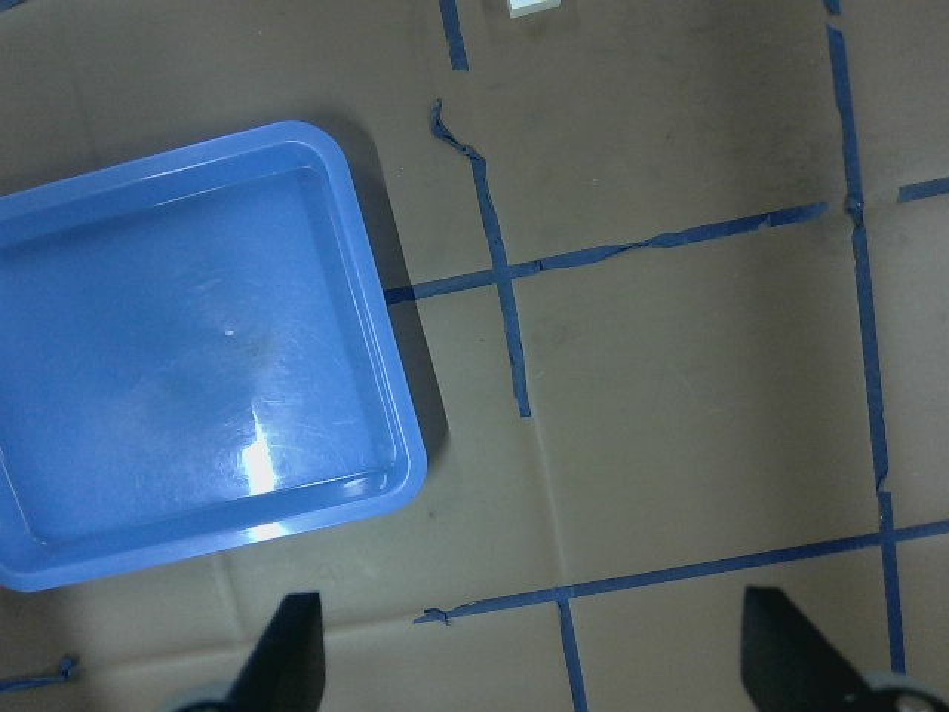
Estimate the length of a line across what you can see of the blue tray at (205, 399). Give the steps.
Actual size ≈ 26.5 cm
Opposite edges: (132, 162), (219, 550)
Size in the image = √((219 - 132)² + (550 - 162)²) = 398 px
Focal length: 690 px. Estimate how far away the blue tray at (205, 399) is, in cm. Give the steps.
Distance = focal length × actual size / size in the image = 690 × 26.5 / 398 = 45.9 cm
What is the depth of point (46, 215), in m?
0.45
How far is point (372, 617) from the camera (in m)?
0.52
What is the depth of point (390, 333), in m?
0.45
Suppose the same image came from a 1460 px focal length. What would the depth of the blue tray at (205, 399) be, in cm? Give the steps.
Distance = focal length × actual size / size in the image = 1460 × 26.5 / 398 = 97.2 cm
